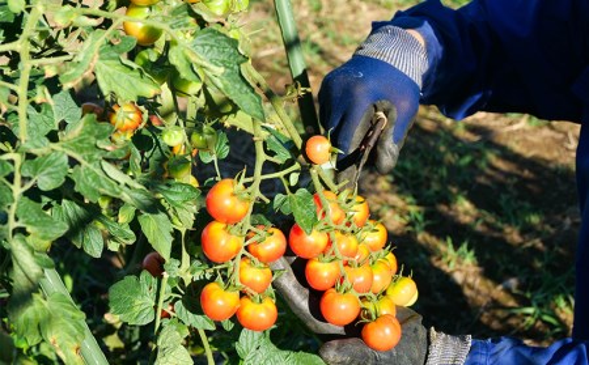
Determine the physical width of the cherry tomato seen at x=227, y=202. Reply in plain English.
Answer:
To fit around the cherry tomato seen at x=227, y=202, the fingers should spread 31 mm.
Estimate the camera's range to the tomato cluster seen at x=354, y=268. Reply in plain English.
Answer:
The tomato cluster seen at x=354, y=268 appears at a camera distance of 950 mm.
What's the depth to the cherry tomato seen at x=227, y=202? Reply in plain English.
Answer:
The picture puts the cherry tomato seen at x=227, y=202 at a depth of 884 mm.
